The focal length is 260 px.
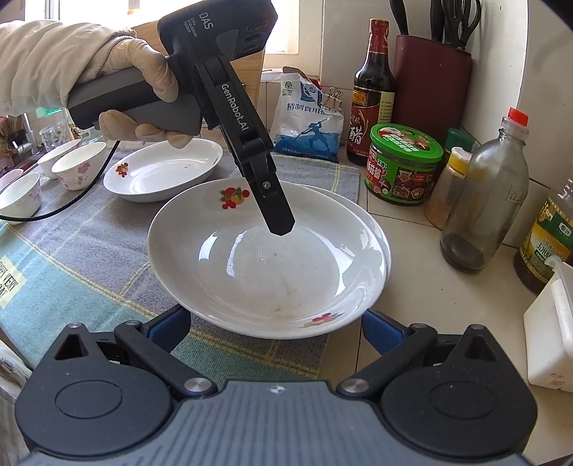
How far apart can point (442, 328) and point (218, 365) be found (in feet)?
0.60

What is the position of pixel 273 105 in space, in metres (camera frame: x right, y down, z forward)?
(-0.008, -0.292, 0.501)

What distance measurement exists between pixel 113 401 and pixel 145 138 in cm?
19.6

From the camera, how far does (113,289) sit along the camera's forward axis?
0.713 feet

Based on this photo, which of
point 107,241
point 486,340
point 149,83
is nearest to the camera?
point 486,340

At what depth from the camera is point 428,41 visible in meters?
0.25

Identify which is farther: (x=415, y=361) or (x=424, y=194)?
(x=424, y=194)

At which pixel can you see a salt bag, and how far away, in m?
[308, 122], 0.403 m

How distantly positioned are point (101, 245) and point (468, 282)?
409 millimetres

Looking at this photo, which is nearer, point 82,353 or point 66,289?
point 82,353

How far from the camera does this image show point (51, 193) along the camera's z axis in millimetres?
369

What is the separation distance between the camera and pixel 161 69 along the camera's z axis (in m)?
0.15

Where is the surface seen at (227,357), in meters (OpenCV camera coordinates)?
(-0.035, 0.079, 0.175)

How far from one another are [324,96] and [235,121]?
0.34m

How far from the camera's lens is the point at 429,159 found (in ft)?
0.90

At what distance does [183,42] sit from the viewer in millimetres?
133

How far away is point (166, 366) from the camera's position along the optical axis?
0.206ft

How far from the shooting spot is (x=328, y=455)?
0.120ft
